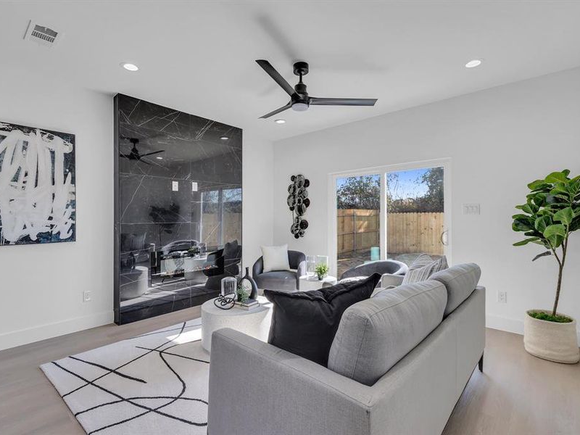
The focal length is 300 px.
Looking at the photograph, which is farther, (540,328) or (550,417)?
(540,328)

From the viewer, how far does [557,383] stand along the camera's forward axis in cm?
228

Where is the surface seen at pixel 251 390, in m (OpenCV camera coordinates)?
(-0.15, 0.69, 1.21)

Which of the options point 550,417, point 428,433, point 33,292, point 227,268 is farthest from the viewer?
point 227,268

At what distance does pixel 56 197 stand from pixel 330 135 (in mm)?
3716

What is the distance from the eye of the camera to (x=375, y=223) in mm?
4437

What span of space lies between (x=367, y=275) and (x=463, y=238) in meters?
1.18

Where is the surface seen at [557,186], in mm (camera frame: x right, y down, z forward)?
(2223, -257, 2587)

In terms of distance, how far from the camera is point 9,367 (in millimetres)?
2415

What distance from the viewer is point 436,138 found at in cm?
381

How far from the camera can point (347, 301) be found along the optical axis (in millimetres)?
1332

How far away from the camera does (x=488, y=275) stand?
3430 millimetres

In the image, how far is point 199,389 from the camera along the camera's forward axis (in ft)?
6.92

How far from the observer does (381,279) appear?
128 inches

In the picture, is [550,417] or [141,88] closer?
[550,417]

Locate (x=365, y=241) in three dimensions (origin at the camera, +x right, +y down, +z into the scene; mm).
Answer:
(1123, 351, 4551)

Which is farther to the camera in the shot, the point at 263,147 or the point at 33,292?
the point at 263,147

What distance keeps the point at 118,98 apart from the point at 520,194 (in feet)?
14.9

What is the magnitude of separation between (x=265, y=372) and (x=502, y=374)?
2228 millimetres

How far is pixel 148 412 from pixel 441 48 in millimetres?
3488

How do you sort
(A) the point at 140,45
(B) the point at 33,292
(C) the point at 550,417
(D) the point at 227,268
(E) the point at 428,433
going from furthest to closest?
(D) the point at 227,268 > (B) the point at 33,292 > (A) the point at 140,45 > (C) the point at 550,417 > (E) the point at 428,433

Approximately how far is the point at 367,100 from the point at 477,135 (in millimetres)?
1557

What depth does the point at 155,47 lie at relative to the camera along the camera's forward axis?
2.52 meters
